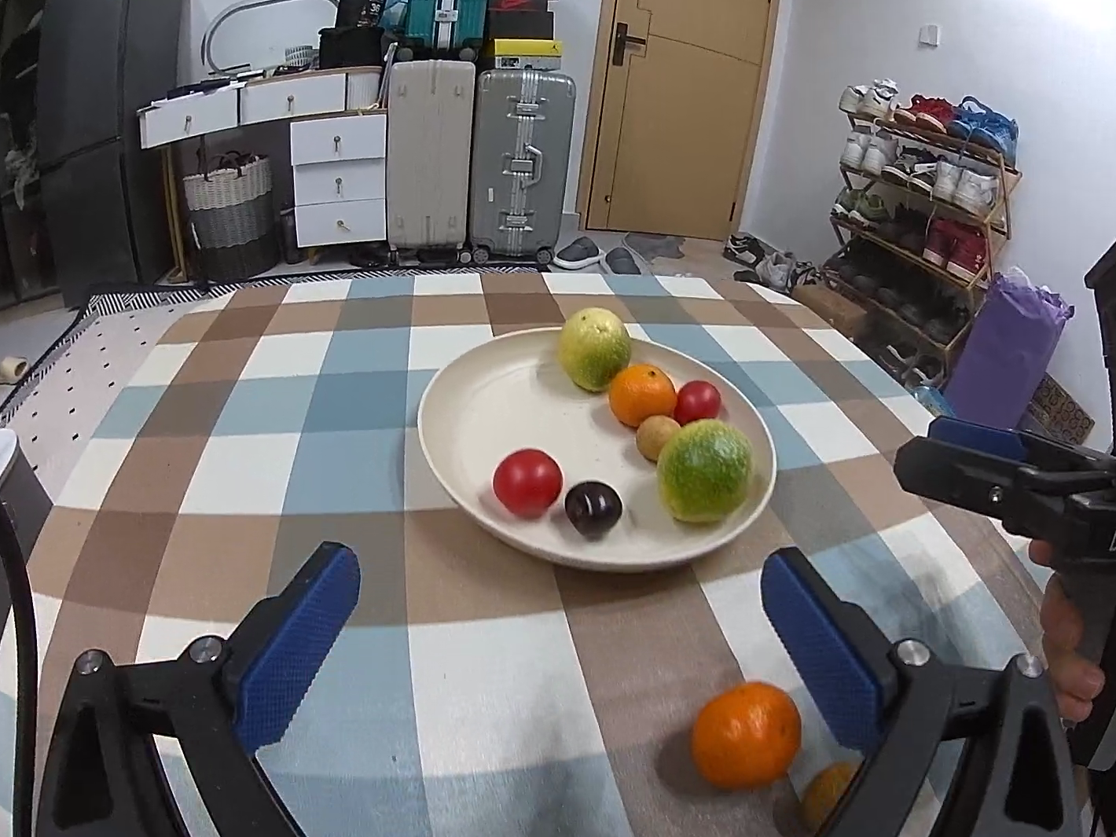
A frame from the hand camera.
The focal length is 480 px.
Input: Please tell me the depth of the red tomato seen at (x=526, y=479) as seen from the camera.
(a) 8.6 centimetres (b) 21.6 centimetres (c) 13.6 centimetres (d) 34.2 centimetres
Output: b
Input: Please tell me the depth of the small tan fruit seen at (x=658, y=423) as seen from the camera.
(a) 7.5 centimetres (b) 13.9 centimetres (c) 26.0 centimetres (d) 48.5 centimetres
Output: c
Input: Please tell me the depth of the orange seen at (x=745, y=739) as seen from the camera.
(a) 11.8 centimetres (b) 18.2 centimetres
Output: a
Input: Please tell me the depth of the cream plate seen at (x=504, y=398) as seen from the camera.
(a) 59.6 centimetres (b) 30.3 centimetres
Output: b
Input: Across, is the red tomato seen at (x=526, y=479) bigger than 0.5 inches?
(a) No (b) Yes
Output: b
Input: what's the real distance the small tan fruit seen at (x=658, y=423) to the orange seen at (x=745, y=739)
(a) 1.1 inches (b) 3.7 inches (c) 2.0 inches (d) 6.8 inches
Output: d
